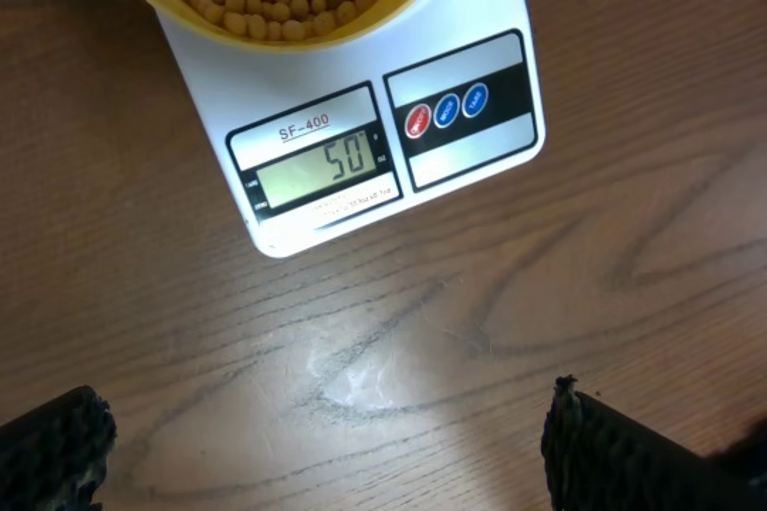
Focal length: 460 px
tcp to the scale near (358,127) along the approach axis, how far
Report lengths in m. Still 0.138 m.
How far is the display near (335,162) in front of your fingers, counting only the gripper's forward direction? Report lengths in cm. The display near (335,162): 13.4 cm.
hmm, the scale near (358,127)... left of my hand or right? From what I can see, right.
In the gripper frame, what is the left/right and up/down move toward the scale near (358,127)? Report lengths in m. Go 0.013 m to the right and 0.034 m up.
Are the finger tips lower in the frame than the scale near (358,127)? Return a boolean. True.
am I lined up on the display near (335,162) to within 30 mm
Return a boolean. true
